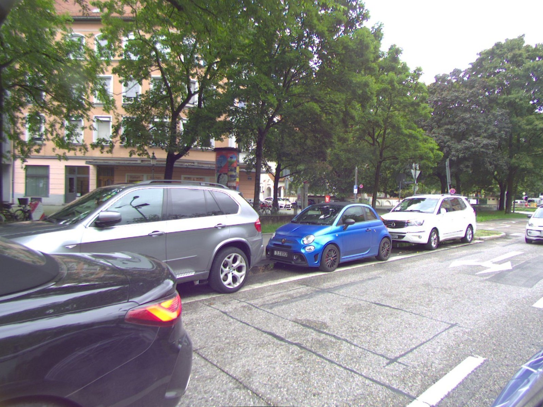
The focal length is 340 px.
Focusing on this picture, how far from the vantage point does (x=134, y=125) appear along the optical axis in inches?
711

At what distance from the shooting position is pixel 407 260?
28.7 feet

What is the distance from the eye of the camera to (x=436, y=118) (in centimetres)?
3139

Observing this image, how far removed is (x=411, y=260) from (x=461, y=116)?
26.0 metres

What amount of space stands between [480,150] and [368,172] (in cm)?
1709

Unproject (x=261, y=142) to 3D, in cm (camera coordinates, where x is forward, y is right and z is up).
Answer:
(1446, -47, 251)

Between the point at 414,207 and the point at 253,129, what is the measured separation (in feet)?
25.0

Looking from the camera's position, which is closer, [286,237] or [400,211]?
[286,237]

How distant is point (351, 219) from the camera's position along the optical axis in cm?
877

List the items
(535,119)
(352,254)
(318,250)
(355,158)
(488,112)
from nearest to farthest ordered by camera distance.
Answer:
(318,250), (352,254), (355,158), (535,119), (488,112)

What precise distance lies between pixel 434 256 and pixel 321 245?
163 inches

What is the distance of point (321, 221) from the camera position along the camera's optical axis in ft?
25.2

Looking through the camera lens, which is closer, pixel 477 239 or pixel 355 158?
pixel 477 239

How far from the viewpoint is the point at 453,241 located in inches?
510

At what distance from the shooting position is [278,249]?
7.49 meters

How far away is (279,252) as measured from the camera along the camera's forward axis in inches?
294

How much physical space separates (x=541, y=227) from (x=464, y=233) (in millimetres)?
3029

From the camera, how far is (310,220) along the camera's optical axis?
7952mm

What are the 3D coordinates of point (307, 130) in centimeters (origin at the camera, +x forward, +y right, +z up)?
(1393, 150, 293)

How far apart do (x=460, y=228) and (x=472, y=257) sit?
3.23 m

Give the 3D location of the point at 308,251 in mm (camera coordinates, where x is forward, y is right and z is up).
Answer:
(7044, 767, -963)

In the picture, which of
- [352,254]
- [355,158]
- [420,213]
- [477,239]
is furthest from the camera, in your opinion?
[355,158]

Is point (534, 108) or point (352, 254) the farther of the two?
point (534, 108)
